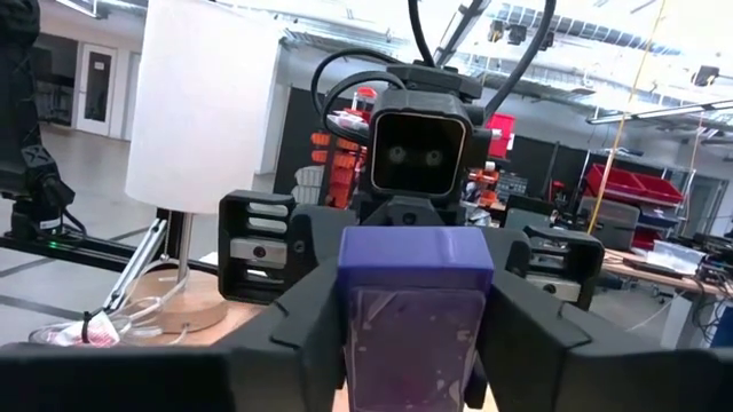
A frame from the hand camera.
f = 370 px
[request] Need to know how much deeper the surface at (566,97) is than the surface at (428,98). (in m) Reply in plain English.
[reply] About 4.76 m.
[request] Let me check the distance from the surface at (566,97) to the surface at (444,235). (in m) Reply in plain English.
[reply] They're about 5.72 m apart.
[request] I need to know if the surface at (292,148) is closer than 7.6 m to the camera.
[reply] yes
